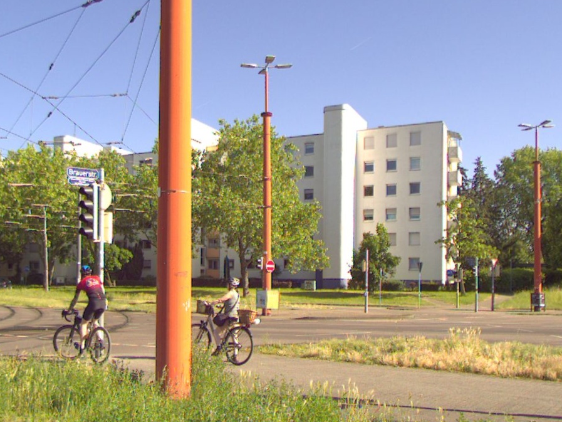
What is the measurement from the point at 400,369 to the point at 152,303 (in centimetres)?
515

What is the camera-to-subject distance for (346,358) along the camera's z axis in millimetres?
12109

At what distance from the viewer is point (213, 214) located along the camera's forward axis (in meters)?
50.7

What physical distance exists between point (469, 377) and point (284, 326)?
36.8 ft

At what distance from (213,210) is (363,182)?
32.3m

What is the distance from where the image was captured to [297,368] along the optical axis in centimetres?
1058

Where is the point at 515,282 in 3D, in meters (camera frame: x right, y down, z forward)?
(25.08, 7.61, 69.78)

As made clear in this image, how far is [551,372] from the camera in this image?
1065 centimetres

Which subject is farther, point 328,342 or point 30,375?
point 328,342

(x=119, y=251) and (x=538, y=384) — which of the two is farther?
(x=119, y=251)

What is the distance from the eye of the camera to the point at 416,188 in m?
73.4

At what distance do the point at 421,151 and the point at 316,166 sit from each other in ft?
40.9

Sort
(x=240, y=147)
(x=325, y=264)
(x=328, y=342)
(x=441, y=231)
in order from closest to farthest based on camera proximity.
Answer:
(x=328, y=342), (x=240, y=147), (x=441, y=231), (x=325, y=264)

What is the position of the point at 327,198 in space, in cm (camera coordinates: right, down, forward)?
(514, -132, 7267)

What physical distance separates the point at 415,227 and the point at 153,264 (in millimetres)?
67608

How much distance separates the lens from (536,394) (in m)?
8.55

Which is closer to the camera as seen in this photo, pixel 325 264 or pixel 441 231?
pixel 441 231

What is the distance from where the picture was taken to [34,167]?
5331cm

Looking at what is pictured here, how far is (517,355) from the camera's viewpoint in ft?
37.9

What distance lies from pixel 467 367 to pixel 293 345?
3.91m

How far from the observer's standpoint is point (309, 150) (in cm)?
7852

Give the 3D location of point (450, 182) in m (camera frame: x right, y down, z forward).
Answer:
(21.41, -3.34, 82.95)

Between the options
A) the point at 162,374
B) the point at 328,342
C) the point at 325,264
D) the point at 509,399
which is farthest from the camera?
the point at 325,264
